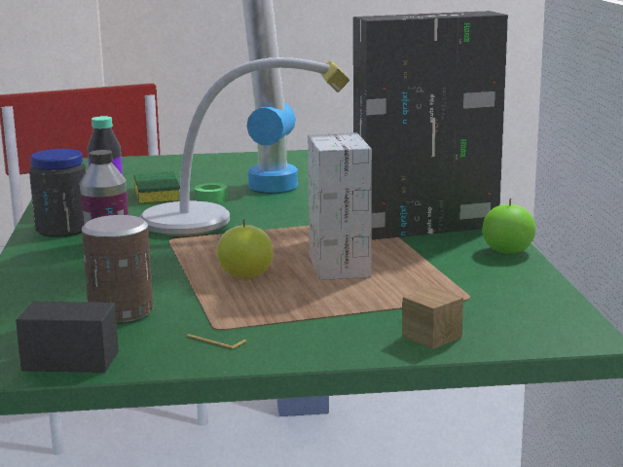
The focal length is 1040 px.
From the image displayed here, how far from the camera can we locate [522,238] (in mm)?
1365

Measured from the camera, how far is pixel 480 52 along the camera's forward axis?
1421mm

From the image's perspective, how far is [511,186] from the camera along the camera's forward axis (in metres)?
3.93

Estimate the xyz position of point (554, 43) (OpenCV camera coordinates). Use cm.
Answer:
(45.3, -35.5, 194.3)

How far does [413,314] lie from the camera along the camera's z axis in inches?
43.91

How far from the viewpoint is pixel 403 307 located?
44.28 inches

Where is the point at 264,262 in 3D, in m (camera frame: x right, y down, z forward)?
(-0.059, 0.036, 1.291)

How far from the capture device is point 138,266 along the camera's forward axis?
1.17 meters

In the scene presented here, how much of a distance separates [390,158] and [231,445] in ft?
4.66

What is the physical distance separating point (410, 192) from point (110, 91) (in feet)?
5.11

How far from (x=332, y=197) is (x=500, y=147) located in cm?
32.2

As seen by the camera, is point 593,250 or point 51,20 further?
point 51,20

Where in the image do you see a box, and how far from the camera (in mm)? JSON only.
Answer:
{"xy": [67, 337], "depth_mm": 1049}

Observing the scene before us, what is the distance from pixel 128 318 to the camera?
1.18 metres

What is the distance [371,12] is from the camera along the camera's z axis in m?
3.95

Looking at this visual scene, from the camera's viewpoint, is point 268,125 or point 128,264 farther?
point 268,125

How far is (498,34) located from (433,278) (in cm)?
36.3

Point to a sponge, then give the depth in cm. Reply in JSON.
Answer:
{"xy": [157, 187], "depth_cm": 166.2}
